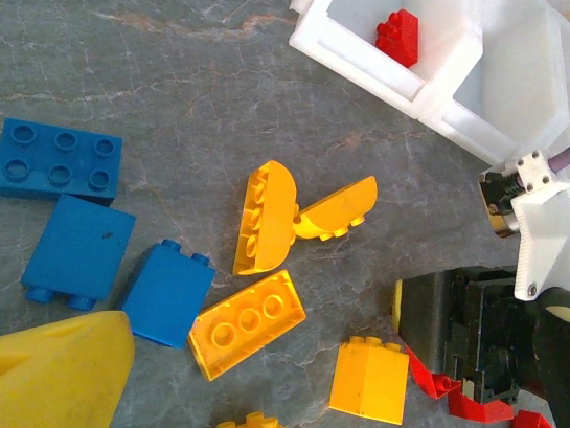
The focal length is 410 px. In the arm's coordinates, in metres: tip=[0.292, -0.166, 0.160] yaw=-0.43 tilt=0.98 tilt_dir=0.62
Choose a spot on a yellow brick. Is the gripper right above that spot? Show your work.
Yellow brick: pixel (238, 325)
Spot straight below the gripper: (176, 330)
Error right in the image: about 0.039 m
Error up in the image: about 0.001 m
Image right, in the arm's axes = (cos(yaw), sin(yaw)) = (cos(-0.43), sin(-0.43)) = (0.909, -0.417)
Image up, in the arm's axes = (-sin(yaw), cos(yaw)) = (0.417, 0.909)
Move = error right * image right + error up * image up = 0.039 * (0.909, -0.417) + 0.001 * (0.417, 0.909) = (0.036, -0.015) m
Target = tip + move = (0.292, -0.166) + (0.036, -0.015) = (0.328, -0.181) m
Distance to move = sqrt(0.036^2 + (-0.015)^2) = 0.039 m
Lined up (within 0.02 m)? 0.039 >= 0.02, so no
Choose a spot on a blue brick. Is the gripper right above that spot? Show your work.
Blue brick: pixel (81, 249)
Spot straight below the gripper: (176, 330)
Error right in the image: about -0.043 m
Error up in the image: about 0.032 m
Image right, in the arm's axes = (cos(yaw), sin(yaw)) = (cos(-0.43), sin(-0.43)) = (0.909, -0.417)
Image up, in the arm's axes = (-sin(yaw), cos(yaw)) = (0.417, 0.909)
Move = error right * image right + error up * image up = -0.043 * (0.909, -0.417) + 0.032 * (0.417, 0.909) = (-0.026, 0.047) m
Target = tip + move = (0.292, -0.166) + (-0.026, 0.047) = (0.266, -0.119) m
Distance to move = sqrt((-0.026)^2 + 0.047^2) = 0.054 m
Lined up (within 0.02 m)? 0.054 >= 0.02, so no
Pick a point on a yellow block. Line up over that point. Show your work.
Yellow block: pixel (370, 369)
Spot straight below the gripper: (176, 330)
Error right in the image: about 0.114 m
Error up in the image: about -0.023 m
Image right, in the arm's axes = (cos(yaw), sin(yaw)) = (cos(-0.43), sin(-0.43)) = (0.909, -0.417)
Image up, in the arm's axes = (-sin(yaw), cos(yaw)) = (0.417, 0.909)
Move = error right * image right + error up * image up = 0.114 * (0.909, -0.417) + (-0.023) * (0.417, 0.909) = (0.094, -0.068) m
Target = tip + move = (0.292, -0.166) + (0.094, -0.068) = (0.386, -0.234) m
Distance to move = sqrt(0.094^2 + (-0.068)^2) = 0.116 m
Lined up already (within 0.02 m)? 0.116 >= 0.02, so no
